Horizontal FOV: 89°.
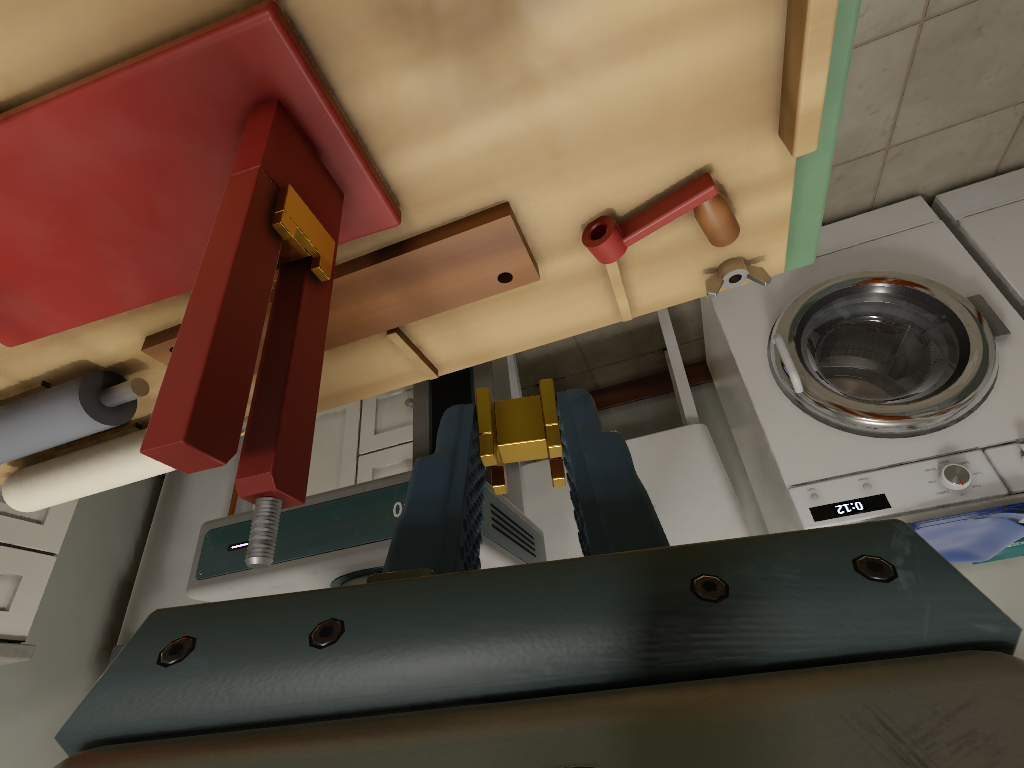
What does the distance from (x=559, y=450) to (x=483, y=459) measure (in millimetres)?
22

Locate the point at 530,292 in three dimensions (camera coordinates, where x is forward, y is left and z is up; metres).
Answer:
(0.358, -0.013, 0.063)

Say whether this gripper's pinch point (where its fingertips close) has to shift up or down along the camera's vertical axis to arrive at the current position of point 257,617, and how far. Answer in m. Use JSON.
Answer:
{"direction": "down", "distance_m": 0.020}

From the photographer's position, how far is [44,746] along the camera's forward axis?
1.59 m

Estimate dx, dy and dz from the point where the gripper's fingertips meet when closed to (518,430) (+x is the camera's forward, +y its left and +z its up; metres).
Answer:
(-0.003, 0.000, -0.002)

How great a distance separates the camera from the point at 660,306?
1.261 feet

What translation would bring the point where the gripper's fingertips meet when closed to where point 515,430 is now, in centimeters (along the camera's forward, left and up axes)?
(-0.3, 0.1, -0.2)

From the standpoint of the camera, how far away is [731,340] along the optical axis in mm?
1401

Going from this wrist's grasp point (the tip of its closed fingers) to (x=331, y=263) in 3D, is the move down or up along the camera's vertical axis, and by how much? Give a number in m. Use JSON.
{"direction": "up", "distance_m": 0.064}

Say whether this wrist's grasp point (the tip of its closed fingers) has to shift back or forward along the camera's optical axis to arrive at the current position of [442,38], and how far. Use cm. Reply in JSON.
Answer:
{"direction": "forward", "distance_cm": 5.8}

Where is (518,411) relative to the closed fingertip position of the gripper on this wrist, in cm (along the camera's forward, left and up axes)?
(0.0, 0.0, 0.4)

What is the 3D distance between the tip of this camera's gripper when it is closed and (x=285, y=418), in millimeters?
80

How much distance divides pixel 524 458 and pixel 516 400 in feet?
0.06

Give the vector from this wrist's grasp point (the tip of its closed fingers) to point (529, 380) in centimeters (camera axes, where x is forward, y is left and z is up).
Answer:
(187.2, -6.6, 2.7)

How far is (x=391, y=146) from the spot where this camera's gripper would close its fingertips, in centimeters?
17.5

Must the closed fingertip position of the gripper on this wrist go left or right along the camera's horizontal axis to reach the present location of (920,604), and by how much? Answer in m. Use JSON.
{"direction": "right", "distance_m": 0.045}

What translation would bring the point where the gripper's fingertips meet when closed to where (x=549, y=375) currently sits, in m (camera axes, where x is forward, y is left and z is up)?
(1.855, -0.144, 0.046)

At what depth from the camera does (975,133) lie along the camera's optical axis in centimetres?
128.6

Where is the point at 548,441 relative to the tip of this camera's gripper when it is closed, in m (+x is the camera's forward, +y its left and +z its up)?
(-0.016, -0.008, -0.003)

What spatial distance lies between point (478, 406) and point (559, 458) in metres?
0.03
